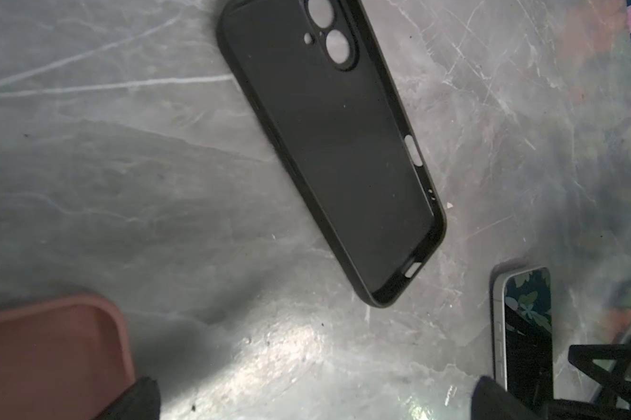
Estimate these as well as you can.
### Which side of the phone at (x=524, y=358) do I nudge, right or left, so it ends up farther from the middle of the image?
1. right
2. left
2

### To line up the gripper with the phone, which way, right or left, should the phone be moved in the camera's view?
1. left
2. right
1

